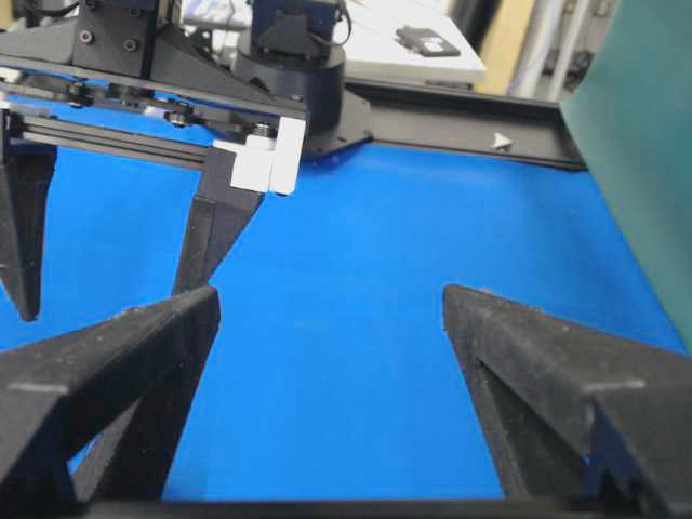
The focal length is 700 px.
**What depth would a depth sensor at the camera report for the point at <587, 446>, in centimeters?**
It's roughly 9cm from the lens.

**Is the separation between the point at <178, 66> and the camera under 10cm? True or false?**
false

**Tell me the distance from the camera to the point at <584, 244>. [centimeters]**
Roughly 69cm.

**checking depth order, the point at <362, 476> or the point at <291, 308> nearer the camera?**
The point at <362, 476> is in front.

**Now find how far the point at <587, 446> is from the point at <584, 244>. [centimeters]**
Roughly 64cm in a straight line.

